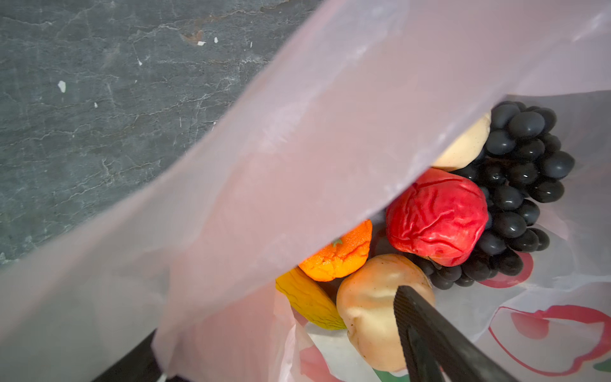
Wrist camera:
camera to the surface at (56, 229) distance pls
Give it in millimeters.
189
Which lies at the greater depth: the pale fruit at (367, 310) or the surface at (207, 56)?
surface at (207, 56)
Next, the distance between the pale fruit at (367, 310) and the surface at (73, 20). Give it in millimeters.
346
What distance separates the surface at (106, 172) from the surface at (56, 229), in millimeters?
62
Find the distance between the surface at (130, 198) and the surface at (182, 67). Give it in millimeters.
123
